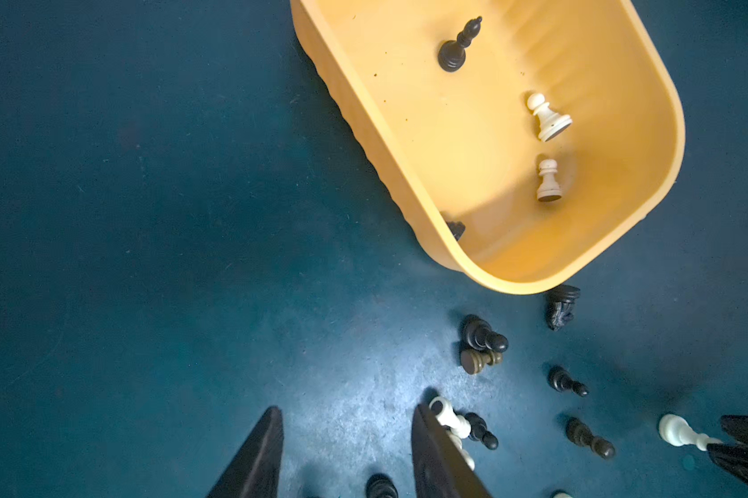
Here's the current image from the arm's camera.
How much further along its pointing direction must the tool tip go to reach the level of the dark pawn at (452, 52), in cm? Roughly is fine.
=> 18 centimetres
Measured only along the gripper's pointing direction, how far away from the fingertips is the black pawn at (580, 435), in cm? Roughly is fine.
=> 8 centimetres
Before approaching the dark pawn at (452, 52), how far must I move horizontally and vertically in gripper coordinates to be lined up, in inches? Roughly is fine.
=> 3 inches right; 4 inches up
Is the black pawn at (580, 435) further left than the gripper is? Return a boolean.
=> False
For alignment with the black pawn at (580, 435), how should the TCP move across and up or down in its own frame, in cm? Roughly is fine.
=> 17 centimetres right; 12 centimetres down
